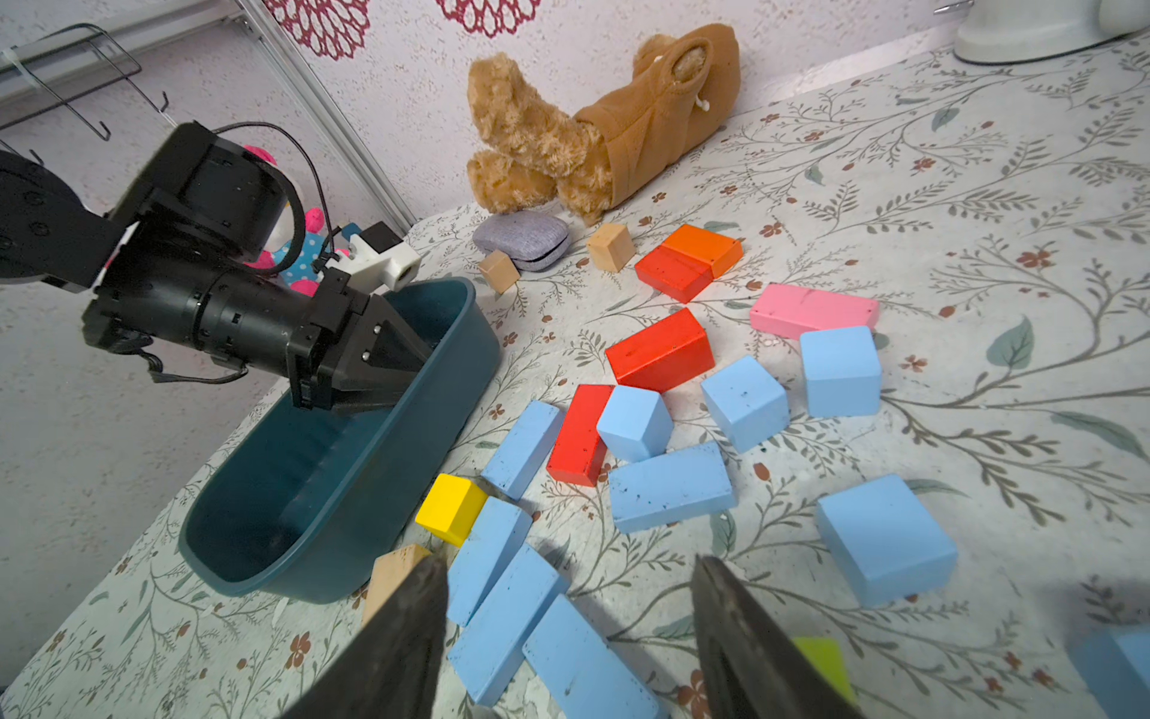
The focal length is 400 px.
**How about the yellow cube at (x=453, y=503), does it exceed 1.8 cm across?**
Yes

